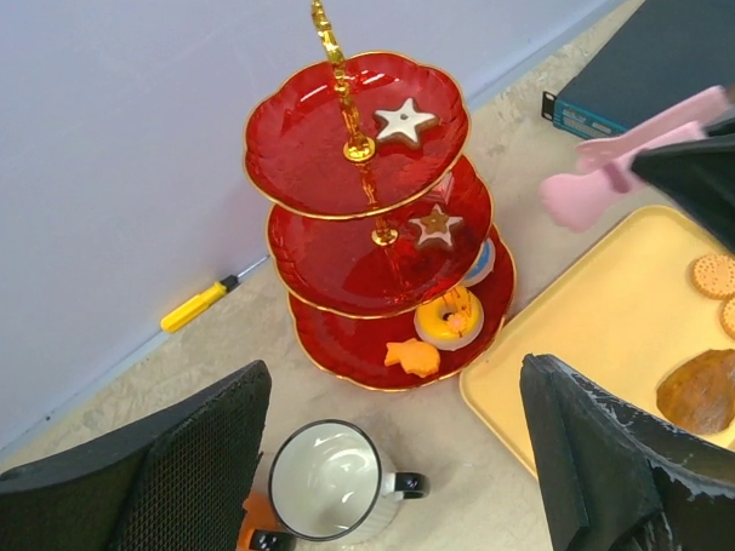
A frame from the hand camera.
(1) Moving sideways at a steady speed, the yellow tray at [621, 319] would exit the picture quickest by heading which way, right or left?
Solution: right
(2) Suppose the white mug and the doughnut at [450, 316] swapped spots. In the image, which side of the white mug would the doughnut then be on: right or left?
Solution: left
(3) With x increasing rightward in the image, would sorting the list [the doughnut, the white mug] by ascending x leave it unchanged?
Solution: no
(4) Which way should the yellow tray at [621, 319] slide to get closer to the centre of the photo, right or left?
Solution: left
